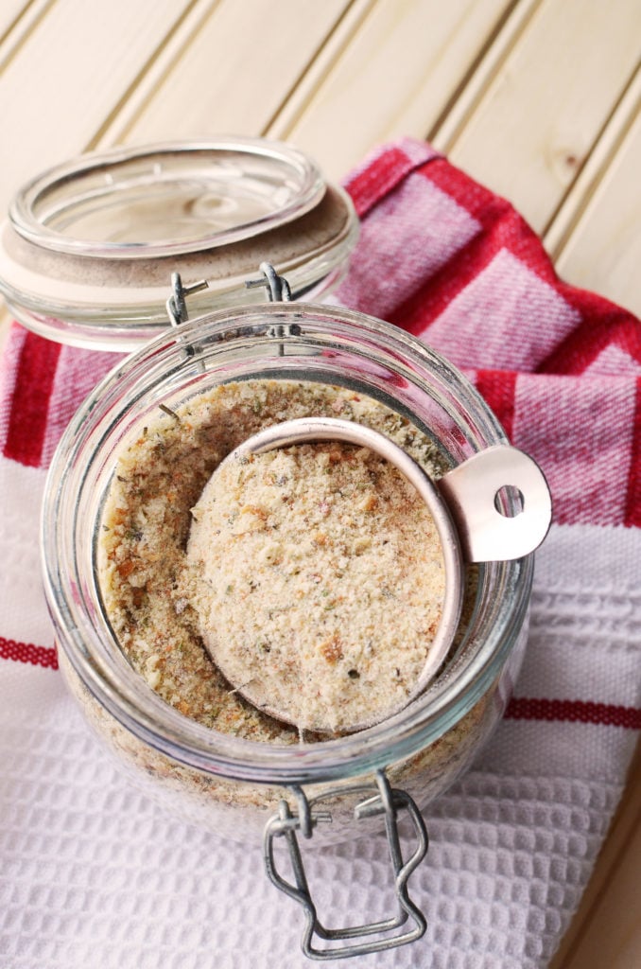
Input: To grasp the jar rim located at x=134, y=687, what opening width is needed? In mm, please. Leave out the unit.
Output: 98
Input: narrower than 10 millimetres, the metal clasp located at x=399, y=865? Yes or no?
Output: no
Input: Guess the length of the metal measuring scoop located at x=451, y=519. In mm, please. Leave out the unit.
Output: 78
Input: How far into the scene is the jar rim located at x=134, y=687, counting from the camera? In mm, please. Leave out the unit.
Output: 277
